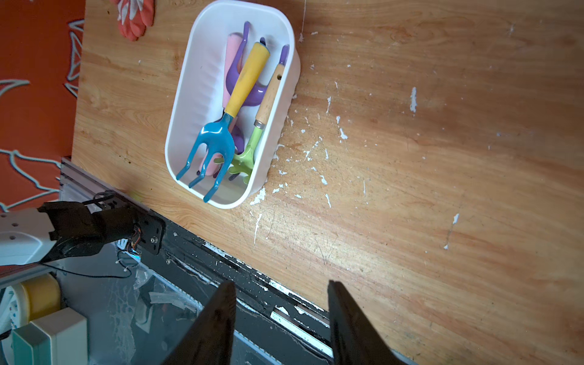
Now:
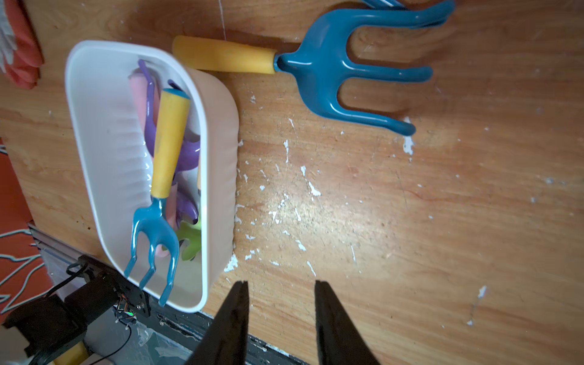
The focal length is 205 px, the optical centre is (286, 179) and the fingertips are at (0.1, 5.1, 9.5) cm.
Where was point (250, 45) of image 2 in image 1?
[319, 32]
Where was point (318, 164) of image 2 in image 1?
[349, 115]
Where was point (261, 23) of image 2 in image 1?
[330, 20]
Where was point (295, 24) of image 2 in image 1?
[351, 24]
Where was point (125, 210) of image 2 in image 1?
[189, 131]
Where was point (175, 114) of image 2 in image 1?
[260, 61]
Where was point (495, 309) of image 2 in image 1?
[464, 233]
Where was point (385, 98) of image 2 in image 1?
[401, 74]
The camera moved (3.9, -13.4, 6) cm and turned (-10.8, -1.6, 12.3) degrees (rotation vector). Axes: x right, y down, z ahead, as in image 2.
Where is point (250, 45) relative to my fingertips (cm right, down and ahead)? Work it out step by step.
Same point in image 1: (319, 32)
Lens distortion: small, but non-square pixels can throw off triangulation
Depth: about 18.4 cm
Right of the camera: about -3.2 cm
Down from the camera: about -11.2 cm
Offset = (right, down, depth) - fingertips = (-3.2, -11.2, 18.4) - (0.1, 5.1, 9.5) = (-3.3, -16.3, 8.9) cm
Is that point where the fingertips would close? no
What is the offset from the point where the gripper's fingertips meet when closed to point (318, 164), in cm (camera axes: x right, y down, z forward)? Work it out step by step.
Same point in image 1: (349, 115)
Lens distortion: small
Without the rotation = (349, 115) rotated by (10.8, 1.6, -12.3) degrees = (340, 55)
Shift in y = 55 - 164 = -109 px
Pixels from centre = 55 - 179 = -124 px
Depth = (focal length * move down - pixels from centre * move ahead) / shift = (205 * (-13.4) - (-124) * 6) / (-109) = (-2747 - (-744)) / (-109) = -2003 / (-109) = 18.4 cm
Right of the camera = (x - centre x) * depth / focal length = (318 - 286) * 18.4 / 205 = 2.9 cm
Down from the camera = (y - centre y) * depth / focal length = (164 - 179) * 18.4 / 205 = -1.3 cm
Offset = (right, down, depth) - fingertips = (2.9, -1.3, 18.4) - (0.1, 5.1, 9.5) = (2.8, -6.4, 8.9) cm
Is that point where the fingertips would close? no
